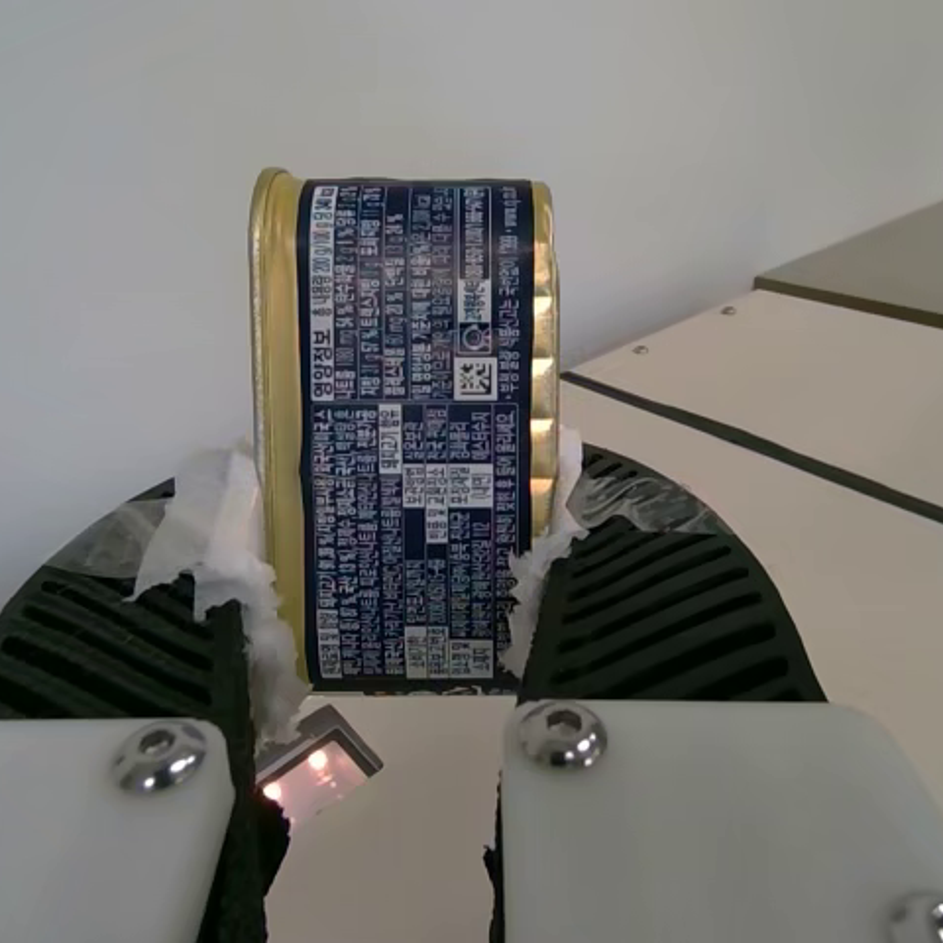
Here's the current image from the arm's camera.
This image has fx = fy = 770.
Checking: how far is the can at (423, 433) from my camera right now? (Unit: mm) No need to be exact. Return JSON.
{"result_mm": 113}
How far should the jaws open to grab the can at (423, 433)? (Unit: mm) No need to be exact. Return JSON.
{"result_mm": 45}
